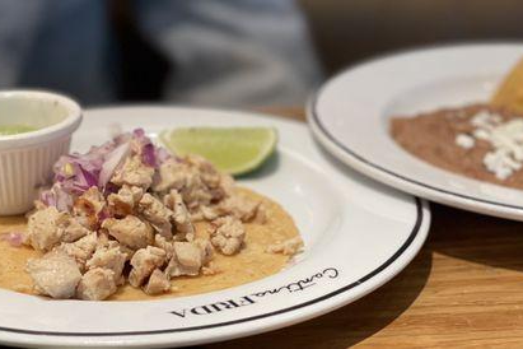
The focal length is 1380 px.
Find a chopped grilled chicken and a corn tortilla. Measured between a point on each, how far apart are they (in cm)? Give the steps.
Chopped grilled chicken: at (55, 274), depth: about 53.5 cm
Corn tortilla: at (230, 269), depth: about 57.2 cm
Difference across the image: about 6.6 cm
Depth difference = 57.2 - 53.5 = 3.7 cm
Total distance = sqrt(difference across the image^2 + depth difference^2) = sqrt(6.6^2 + 3.7^2) = 7.6 cm
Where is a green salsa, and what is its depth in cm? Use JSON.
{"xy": [4, 130], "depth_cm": 61.5}
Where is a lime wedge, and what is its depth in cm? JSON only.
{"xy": [224, 145], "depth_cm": 67.2}
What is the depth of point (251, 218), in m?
0.616
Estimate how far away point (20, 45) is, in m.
0.894
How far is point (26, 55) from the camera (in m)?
0.905
